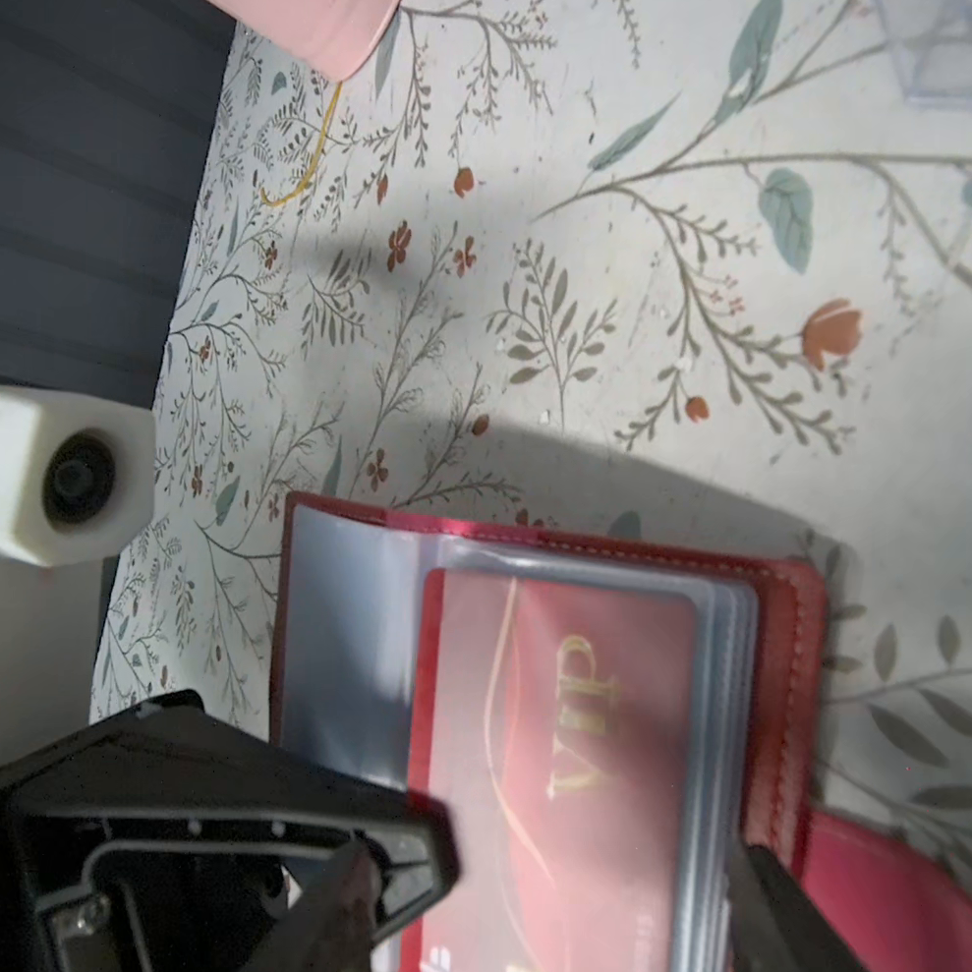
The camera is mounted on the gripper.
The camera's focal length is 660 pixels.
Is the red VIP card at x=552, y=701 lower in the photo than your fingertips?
No.
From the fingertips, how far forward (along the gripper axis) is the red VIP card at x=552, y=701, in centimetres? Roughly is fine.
Something like 3 cm.
